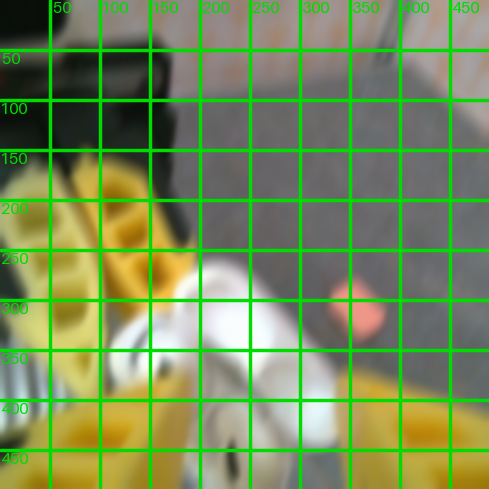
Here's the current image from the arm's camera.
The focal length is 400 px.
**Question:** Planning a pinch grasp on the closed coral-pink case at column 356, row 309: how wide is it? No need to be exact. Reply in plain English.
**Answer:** Best guess: 0.06 metres.

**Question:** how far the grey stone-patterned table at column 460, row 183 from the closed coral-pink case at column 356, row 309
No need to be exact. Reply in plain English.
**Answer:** 0.30 metres

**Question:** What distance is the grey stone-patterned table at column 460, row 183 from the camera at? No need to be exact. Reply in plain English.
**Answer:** The camera is 0.59 metres from the grey stone-patterned table at column 460, row 183.

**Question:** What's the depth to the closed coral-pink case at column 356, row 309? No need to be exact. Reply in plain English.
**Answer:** Around 0.42 metres.

